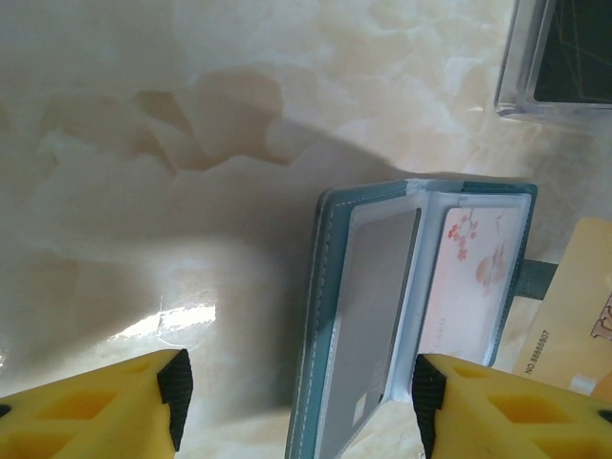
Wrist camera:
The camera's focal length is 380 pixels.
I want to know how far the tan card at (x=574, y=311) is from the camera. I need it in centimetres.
16.8 cm

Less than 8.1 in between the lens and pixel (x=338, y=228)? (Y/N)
Y

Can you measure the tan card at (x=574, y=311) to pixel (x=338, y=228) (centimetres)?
13.8 cm

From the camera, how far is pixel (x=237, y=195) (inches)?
4.4 in

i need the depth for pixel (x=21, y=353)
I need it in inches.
3.7 in

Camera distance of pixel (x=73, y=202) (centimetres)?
9.0 cm

